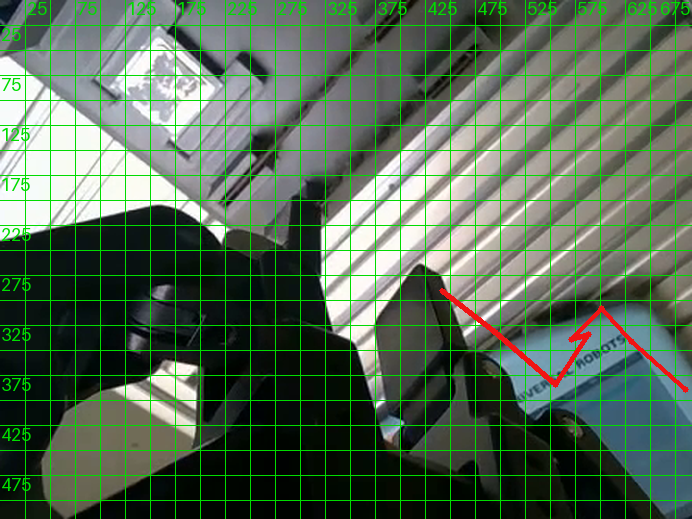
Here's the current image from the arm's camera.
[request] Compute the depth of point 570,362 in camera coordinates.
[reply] Around 345 millimetres
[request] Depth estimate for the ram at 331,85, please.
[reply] Around 292 millimetres
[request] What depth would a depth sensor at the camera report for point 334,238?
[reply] Around 341 millimetres
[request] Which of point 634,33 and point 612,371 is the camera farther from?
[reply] Point 612,371
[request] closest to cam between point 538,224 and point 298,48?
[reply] Point 298,48
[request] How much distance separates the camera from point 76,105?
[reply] Around 295 millimetres
